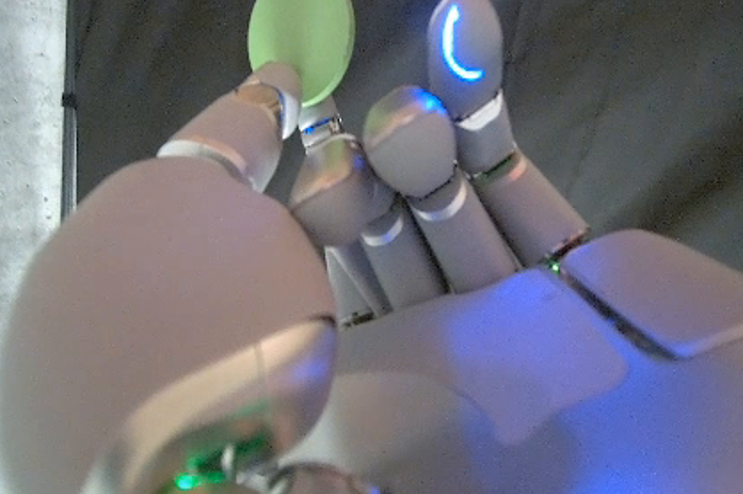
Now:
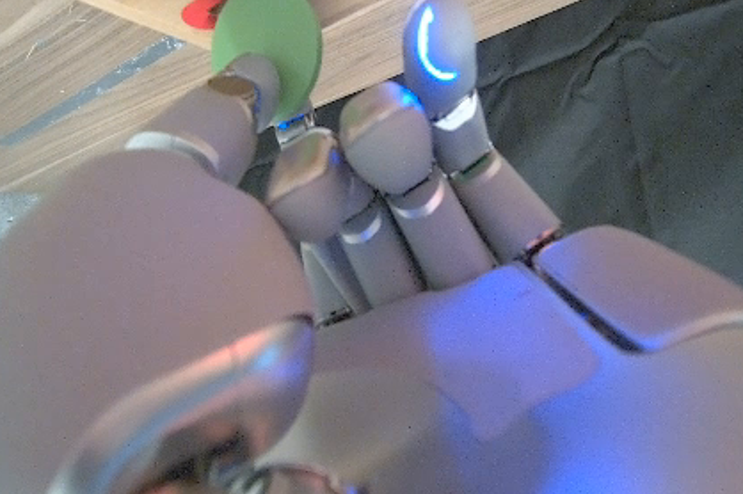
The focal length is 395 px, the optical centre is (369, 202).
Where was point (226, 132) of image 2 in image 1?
moved
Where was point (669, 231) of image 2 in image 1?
[514, 121]
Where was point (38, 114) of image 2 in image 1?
out of view
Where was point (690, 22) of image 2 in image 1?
out of view
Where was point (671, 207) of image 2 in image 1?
[523, 101]
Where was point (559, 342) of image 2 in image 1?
moved
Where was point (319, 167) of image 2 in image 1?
moved
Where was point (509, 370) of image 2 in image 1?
moved
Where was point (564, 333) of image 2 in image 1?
moved
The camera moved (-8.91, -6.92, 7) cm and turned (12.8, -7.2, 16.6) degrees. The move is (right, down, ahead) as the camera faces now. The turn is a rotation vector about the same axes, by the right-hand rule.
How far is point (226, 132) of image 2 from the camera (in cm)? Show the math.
In image 1: it moved, so can't triangulate
Depth: about 8.3 cm
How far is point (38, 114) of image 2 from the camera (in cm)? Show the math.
In image 1: out of view, so can't triangulate
Depth: about 37.8 cm
